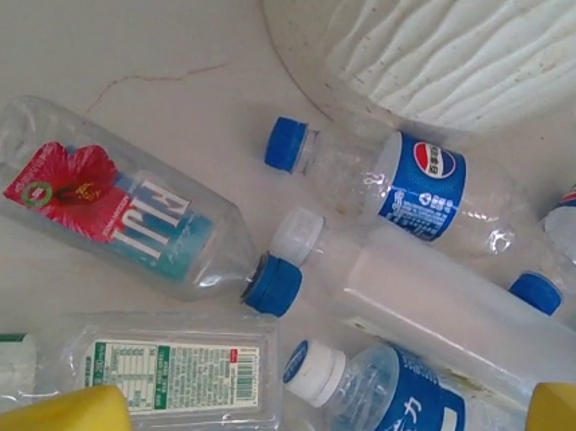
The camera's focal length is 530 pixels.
Of the two ends of the x-interval covering the white printed label at x=164, y=377 and the red flower label at x=69, y=185, which, left or right, is set by the red flower label at x=69, y=185?
1: right 2: left
2
A person stands opposite the camera, facing it. Is 'reach left from the white printed label at x=164, y=377' the right advice for getting the red flower label at x=69, y=185?
1: yes 2: no
2
